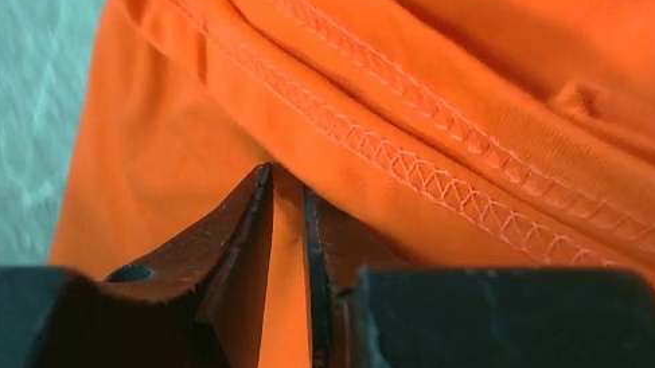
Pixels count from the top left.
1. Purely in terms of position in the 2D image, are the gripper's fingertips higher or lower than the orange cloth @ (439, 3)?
Lower.
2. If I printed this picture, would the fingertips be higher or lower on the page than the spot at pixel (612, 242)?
Higher.
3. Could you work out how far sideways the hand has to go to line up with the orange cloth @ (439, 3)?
Right by 3.4 centimeters.
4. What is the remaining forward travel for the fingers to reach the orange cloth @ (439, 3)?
1.1 centimeters.
